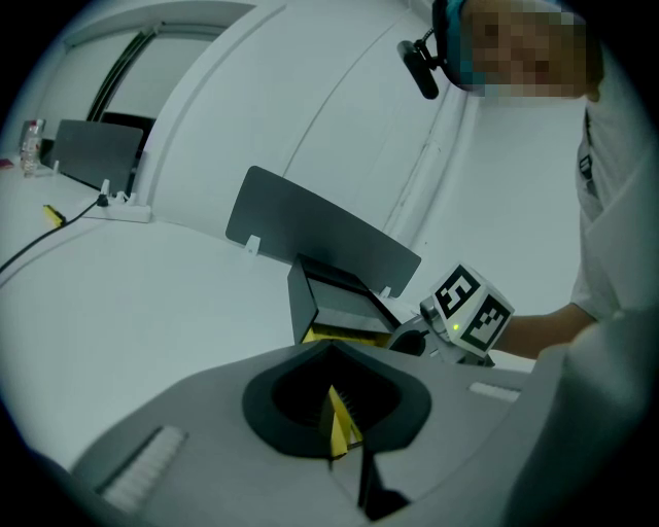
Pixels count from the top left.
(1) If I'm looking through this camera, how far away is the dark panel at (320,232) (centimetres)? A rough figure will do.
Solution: 51 centimetres.
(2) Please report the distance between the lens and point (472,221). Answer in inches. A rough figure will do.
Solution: 28 inches.
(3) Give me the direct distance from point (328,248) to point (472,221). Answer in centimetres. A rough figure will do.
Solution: 89 centimetres.
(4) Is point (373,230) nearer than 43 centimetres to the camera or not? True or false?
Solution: False.
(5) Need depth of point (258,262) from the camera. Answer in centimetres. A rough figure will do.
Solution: 43 centimetres.
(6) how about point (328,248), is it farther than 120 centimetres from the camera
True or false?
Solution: False.
